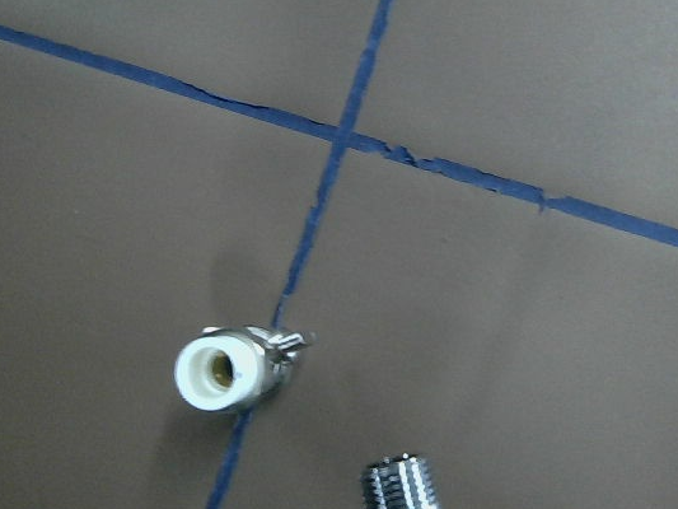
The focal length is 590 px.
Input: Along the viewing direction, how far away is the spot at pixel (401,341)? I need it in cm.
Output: About 34.8 centimeters from the camera.
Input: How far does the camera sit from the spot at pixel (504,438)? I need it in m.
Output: Roughly 0.332 meters.
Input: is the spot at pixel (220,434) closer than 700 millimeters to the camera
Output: Yes.
